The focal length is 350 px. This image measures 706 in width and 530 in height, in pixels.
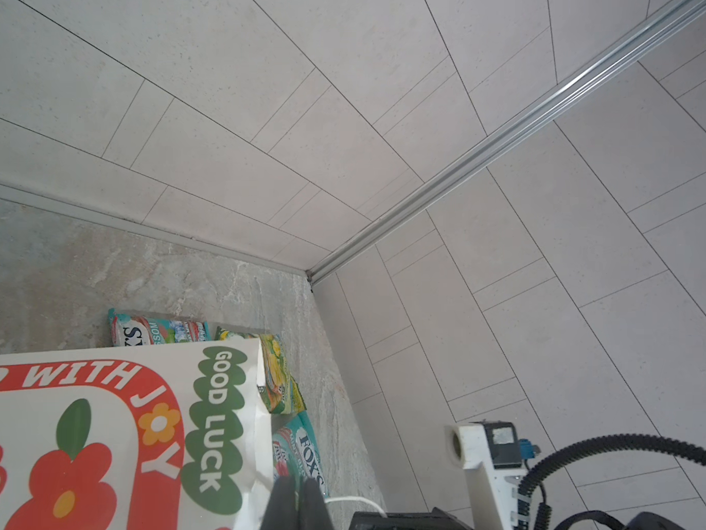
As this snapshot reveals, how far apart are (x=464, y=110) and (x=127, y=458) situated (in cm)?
69.4

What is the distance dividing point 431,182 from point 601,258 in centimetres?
32.3

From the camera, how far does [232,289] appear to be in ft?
1.971

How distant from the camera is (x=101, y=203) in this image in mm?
461

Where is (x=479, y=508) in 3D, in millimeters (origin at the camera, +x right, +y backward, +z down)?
(98, -284, 182)

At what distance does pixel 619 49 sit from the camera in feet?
2.275

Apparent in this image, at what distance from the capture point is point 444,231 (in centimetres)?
79.6

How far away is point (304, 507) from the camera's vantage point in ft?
0.244

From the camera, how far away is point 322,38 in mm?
440

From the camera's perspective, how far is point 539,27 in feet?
1.944

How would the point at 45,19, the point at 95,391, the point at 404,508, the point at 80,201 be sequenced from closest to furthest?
the point at 95,391 < the point at 45,19 < the point at 80,201 < the point at 404,508

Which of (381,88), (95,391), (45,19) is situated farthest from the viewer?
(381,88)

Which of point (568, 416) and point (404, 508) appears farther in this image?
point (404, 508)

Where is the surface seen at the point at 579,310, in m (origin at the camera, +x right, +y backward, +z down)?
(0.373, -0.662, 0.078)

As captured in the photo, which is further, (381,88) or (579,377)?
(579,377)

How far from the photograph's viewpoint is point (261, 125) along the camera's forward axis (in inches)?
19.44

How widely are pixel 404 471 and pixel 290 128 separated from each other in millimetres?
673

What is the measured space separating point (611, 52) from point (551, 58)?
10.9cm

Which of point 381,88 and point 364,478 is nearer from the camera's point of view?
point 381,88

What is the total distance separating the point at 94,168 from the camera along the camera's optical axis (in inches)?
16.47

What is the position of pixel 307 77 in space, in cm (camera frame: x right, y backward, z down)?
(-6.6, -47.1, -22.8)

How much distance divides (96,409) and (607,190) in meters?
0.779

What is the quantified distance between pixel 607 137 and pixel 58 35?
800 mm
